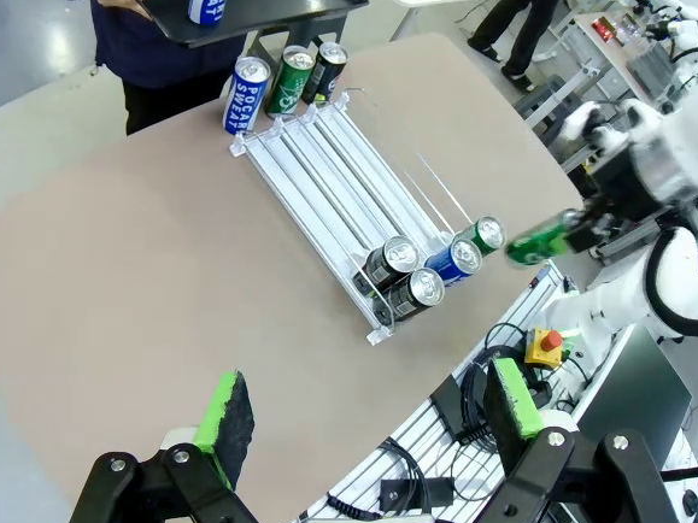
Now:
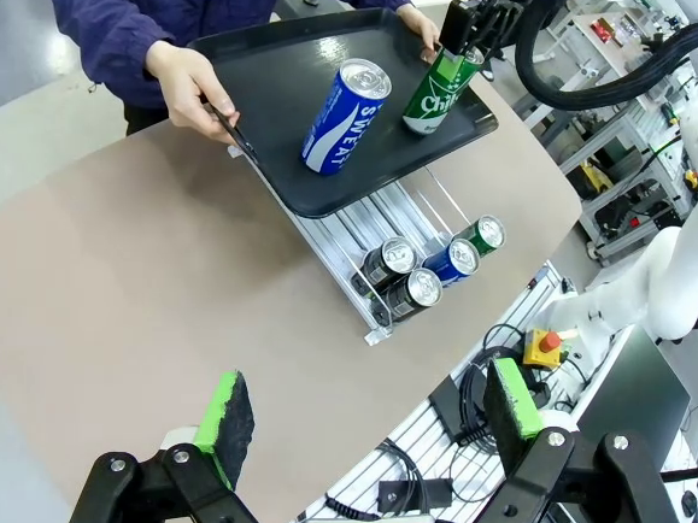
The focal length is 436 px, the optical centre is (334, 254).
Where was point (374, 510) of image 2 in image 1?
[375, 509]
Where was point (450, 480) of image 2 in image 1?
[451, 478]
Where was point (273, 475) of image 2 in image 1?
[274, 474]
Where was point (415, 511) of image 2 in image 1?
[416, 510]
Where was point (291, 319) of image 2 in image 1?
[292, 319]
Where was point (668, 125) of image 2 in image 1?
hidden
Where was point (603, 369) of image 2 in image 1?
[604, 368]
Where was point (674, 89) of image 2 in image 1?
[675, 88]
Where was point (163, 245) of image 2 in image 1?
[164, 244]
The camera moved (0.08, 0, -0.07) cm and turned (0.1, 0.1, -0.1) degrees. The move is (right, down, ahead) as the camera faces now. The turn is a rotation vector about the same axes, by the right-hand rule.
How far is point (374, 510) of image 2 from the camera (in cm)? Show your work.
Same point in image 1: (375, 509)
Lens distortion: too large to triangulate
Depth by eye ≈ 67.5 cm
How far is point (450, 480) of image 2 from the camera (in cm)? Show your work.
Same point in image 1: (451, 478)
Lens distortion: too large to triangulate
Depth by eye ≈ 73.6 cm
